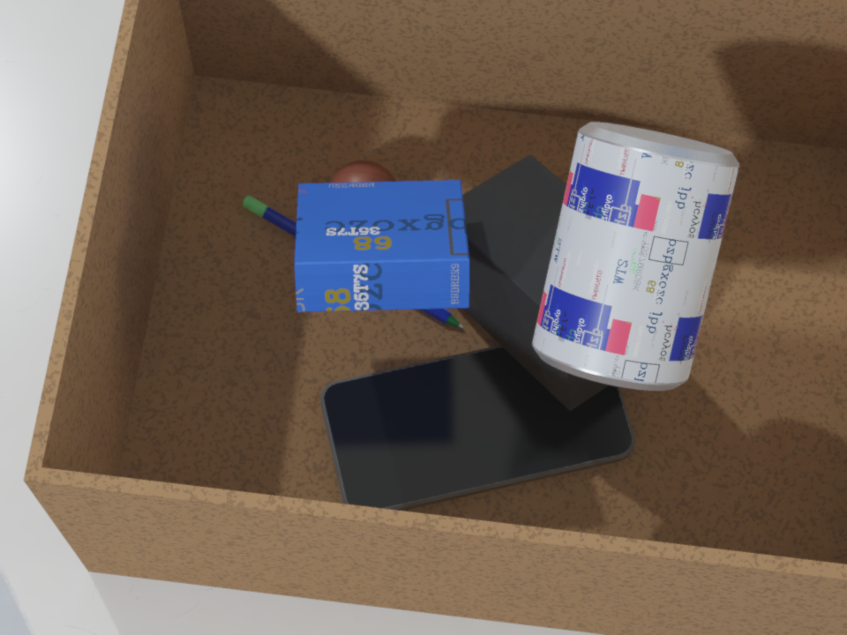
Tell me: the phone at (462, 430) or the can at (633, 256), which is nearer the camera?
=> The can
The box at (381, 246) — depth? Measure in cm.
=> 82.3 cm
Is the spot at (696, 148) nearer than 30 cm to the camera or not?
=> No
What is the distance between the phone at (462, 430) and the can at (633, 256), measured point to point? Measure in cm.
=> 19.2 cm
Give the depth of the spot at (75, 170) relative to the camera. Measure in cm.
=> 98.5 cm
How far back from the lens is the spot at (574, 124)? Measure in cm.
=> 99.8 cm
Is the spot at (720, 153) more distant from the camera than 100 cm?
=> No
